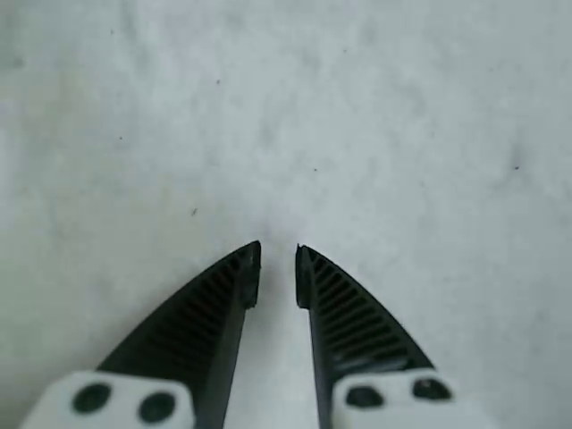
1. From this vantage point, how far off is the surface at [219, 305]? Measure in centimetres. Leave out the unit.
10.5
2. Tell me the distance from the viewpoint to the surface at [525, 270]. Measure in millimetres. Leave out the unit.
143
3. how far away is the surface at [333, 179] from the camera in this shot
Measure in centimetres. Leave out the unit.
13.8
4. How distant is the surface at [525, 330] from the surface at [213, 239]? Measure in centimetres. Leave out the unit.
11.4
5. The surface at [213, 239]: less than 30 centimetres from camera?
Yes.
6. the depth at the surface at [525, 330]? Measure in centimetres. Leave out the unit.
14.2
